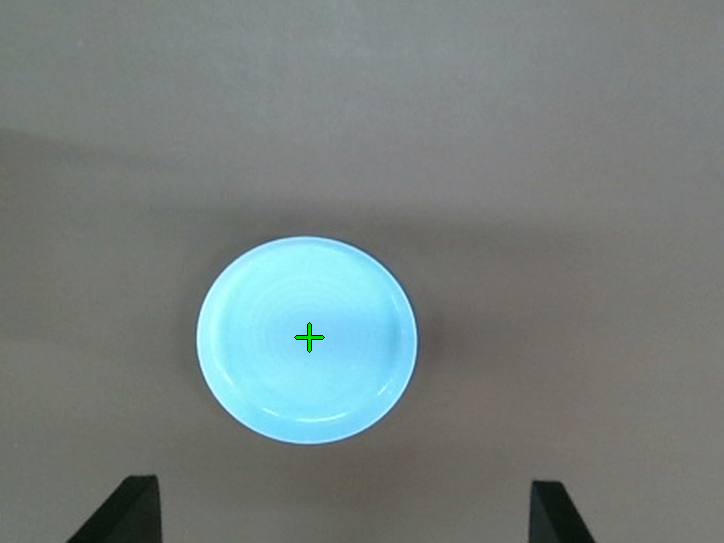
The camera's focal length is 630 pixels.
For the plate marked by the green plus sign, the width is 18.9 centimeters.
